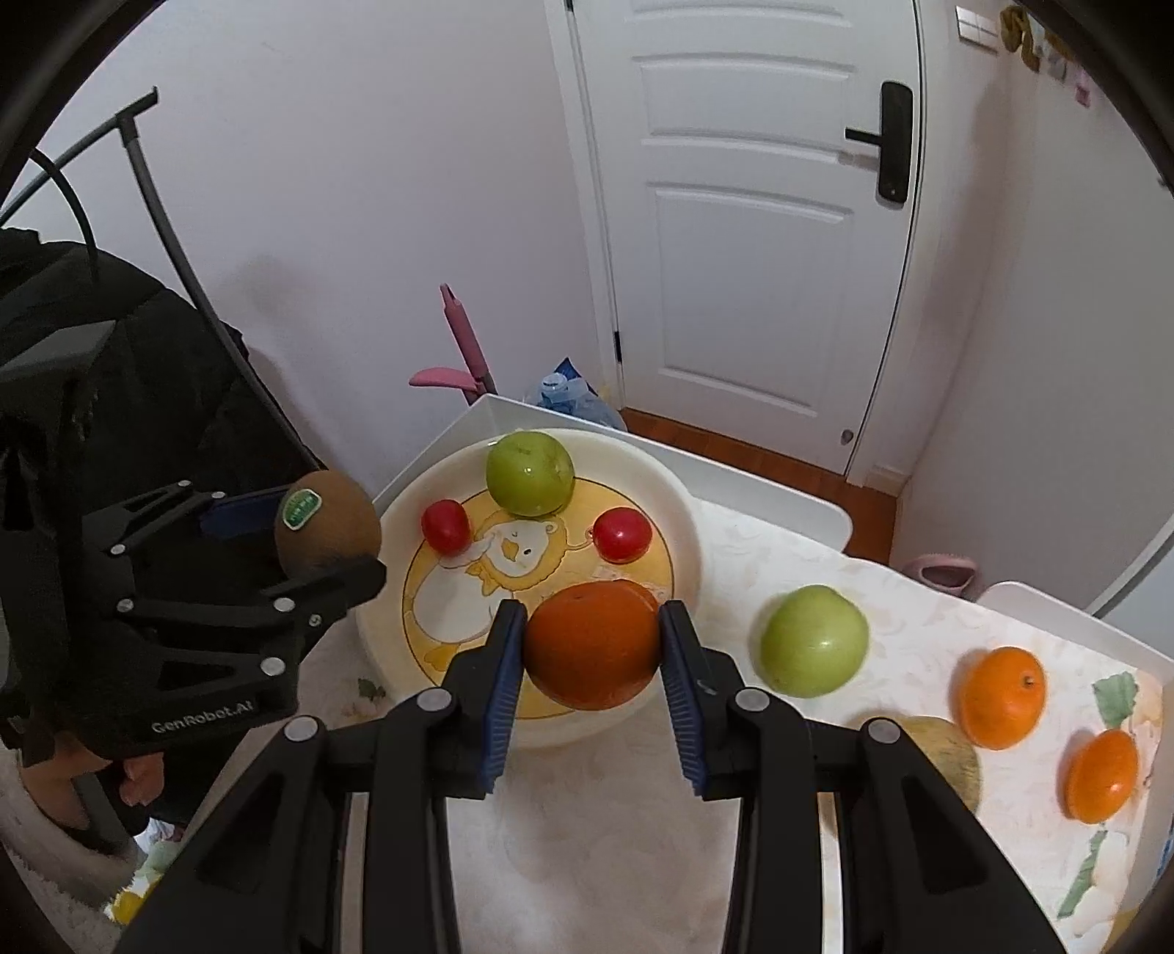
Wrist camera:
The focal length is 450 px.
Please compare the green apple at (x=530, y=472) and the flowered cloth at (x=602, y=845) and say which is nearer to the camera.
The flowered cloth.
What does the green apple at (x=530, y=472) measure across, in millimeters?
54 millimeters.
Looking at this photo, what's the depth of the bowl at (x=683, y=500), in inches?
9.7 inches.
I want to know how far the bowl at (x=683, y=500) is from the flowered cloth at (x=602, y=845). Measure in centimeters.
18.6 centimeters.
